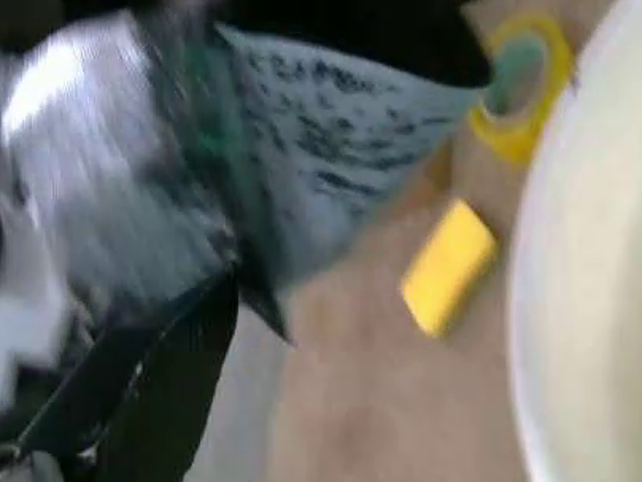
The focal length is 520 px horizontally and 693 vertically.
1. How broad is the yellow block?
7.1 cm.
2. I want to know how far the yellow tape roll is from the camera.
57.7 cm.
3. What depth does the camera see the yellow block at?
56.5 cm.
